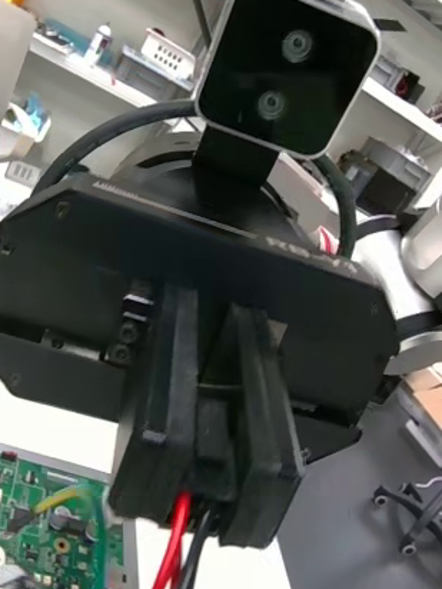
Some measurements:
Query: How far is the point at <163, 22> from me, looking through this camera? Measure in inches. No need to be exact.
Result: 96 in.
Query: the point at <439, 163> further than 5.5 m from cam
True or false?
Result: False.
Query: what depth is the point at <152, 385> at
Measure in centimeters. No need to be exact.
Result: 11 cm.
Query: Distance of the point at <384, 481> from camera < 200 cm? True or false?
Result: False.
